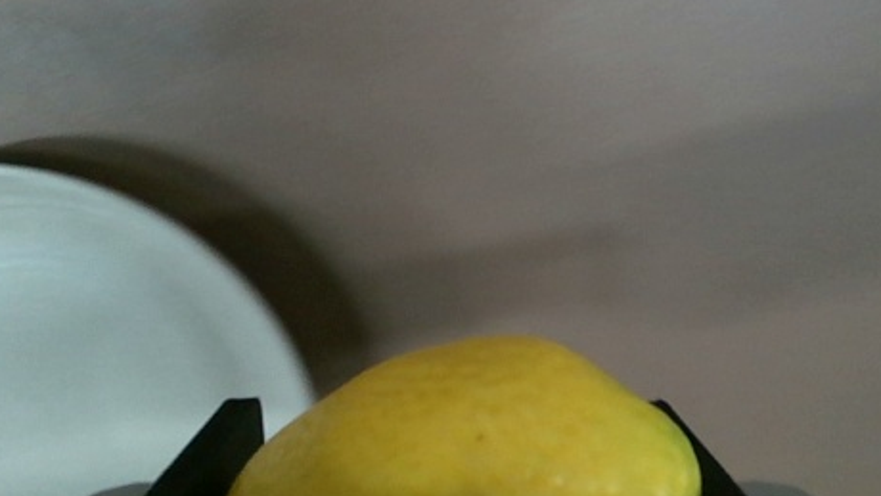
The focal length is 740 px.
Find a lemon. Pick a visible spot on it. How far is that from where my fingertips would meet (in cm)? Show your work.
Where the fingertips would meet: at (452, 410), depth ~ 16.4 cm
Lemon: at (489, 468), depth ~ 10.7 cm
Forward = object depth - fingertip depth = 10.7 - 16.4 = -5.7 cm
Right of the fingertips ~ 0.9 cm
Down from the fingertips ~ -1.2 cm
Total distance = sqrt(forward**2 + right**2 + down**2) = sqrt((-5.7)**2 + 0.9**2 + (-1.2)**2) = 5.9 cm
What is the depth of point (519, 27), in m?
0.23
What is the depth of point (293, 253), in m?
0.24
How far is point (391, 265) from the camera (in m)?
0.24
